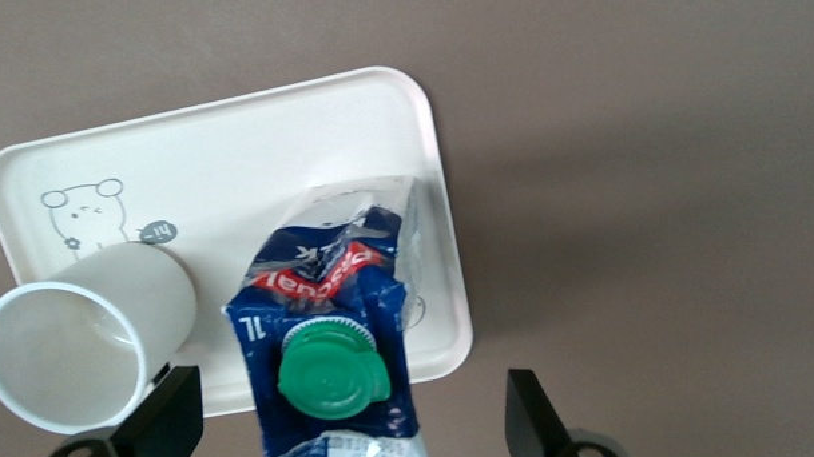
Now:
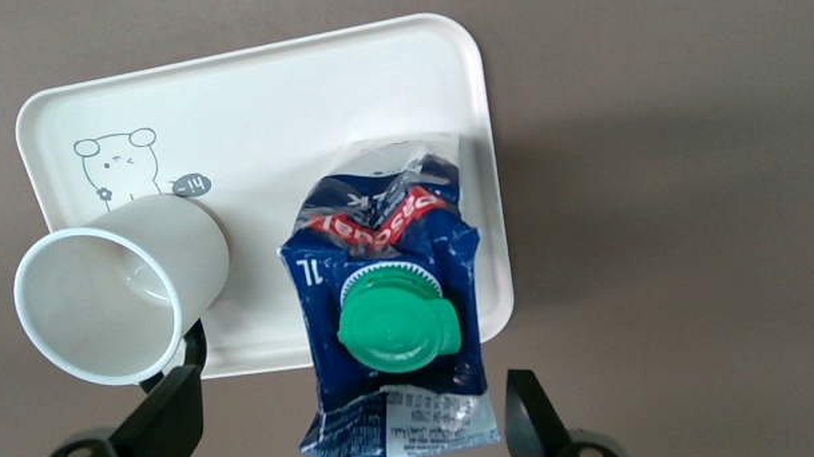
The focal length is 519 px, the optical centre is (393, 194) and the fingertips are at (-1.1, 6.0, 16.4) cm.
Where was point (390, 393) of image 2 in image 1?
[332, 438]
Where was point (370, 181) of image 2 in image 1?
[320, 232]
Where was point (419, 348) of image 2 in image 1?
[353, 396]
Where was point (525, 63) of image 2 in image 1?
[473, 109]
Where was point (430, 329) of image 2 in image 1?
[362, 378]
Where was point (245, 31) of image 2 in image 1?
[206, 85]
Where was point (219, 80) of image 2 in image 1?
[182, 132]
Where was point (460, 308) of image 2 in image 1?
[390, 357]
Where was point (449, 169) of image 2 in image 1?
[391, 219]
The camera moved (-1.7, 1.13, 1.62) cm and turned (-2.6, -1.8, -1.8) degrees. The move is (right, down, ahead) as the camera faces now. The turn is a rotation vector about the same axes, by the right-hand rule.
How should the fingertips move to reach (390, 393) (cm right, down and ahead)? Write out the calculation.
Same point in image 1: (332, 438)
Lens distortion: small
With the camera's turn undone = (332, 438) rotated by (2.6, 1.8, 1.8) degrees = (342, 407)
Parallax in x = 342 - 390 = -48 px
Pixels from centre = 342 - 393 = -51 px
Depth = (focal length × move right - pixels from centre × move ahead) / parallax = (519 × (-1.7) - (-51) × 1.62) / (-48) = (-882.3 - (-82.62)) / (-48) = -799.68 / (-48) = 16.7 cm
Right of the camera = (x - centre x) × depth / focal length = (390 - 393) × 16.7 / 519 = -0.1 cm
Down from the camera = (y - centre y) × depth / focal length = (393 - 194) × 16.7 / 519 = 6.4 cm
From the fingertips = (right, down, depth) - fingertips = (-0.1, 6.4, 16.7) - (-1.1, 6.0, 16.4) = (1.0, 0.4, 0.3) cm
Between the fingers? yes
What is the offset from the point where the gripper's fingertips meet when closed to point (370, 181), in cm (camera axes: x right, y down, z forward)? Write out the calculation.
Same point in image 1: (320, 232)
Lens distortion: small
With the camera's turn undone = (320, 232) rotated by (2.6, 1.8, 1.8) degrees = (336, 206)
Parallax in x = 336 - 370 = -34 px
Pixels from centre = 336 - 393 = -57 px
Depth = (focal length × move right - pixels from centre × move ahead) / parallax = (519 × (-1.7) - (-57) × 1.62) / (-34) = (-882.3 - (-92.34)) / (-34) = -789.96 / (-34) = 23.2 cm
Right of the camera = (x - centre x) × depth / focal length = (370 - 393) × 23.2 / 519 = -1.0 cm
Down from the camera = (y - centre y) × depth / focal length = (181 - 194) × 23.2 / 519 = -0.6 cm
From the fingertips = (right, down, depth) - fingertips = (-1.0, -0.6, 23.2) - (-1.1, 6.0, 16.4) = (0.1, -6.6, 6.8) cm
Between the fingers? no
